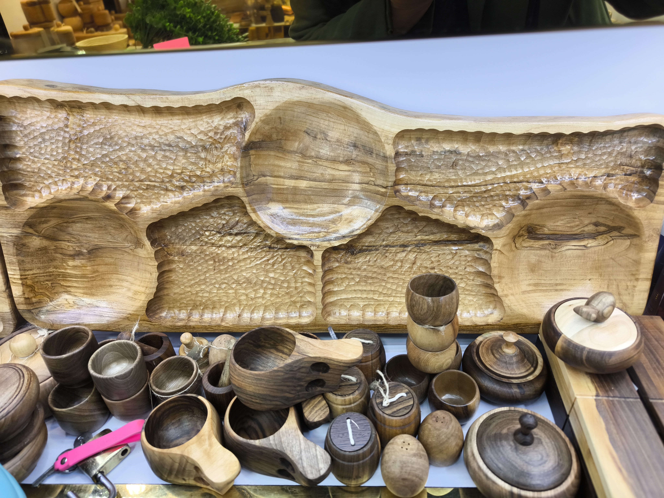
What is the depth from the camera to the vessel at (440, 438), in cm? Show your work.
Edge pixels: (440, 409), (440, 466)
Actual span across the line of sight ≈ 6.7 cm
Apparent span = 466 − 409 = 57 px
Focal length ≈ 460 px
Distance = focal length × actual span / apparent span = 460 × 6.7 / 57 = 54.1 cm
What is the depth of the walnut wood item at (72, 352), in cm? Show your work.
Edge pixels: (70, 326), (70, 387)
Actual span across the line of sight ≈ 7.3 cm
Apparent span = 387 − 326 = 61 px
Distance = focal length × actual span / apparent span = 460 × 7.3 / 61 = 55.0 cm
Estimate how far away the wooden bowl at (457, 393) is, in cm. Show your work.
Edge pixels: (460, 370), (461, 424)
Actual span across the line of sight ≈ 6.5 cm
Apparent span = √((461 − 460)² + (424 − 370)²) = 54 px
Distance = focal length × actual span / apparent span = 460 × 6.5 / 54 = 55.4 cm
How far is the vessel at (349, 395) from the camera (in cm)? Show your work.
Edge pixels: (354, 366), (354, 411)
Actual span across the line of sight ≈ 5.5 cm
Apparent span = 411 − 366 = 45 px
Distance = focal length × actual span / apparent span = 460 × 5.5 / 45 = 56.2 cm
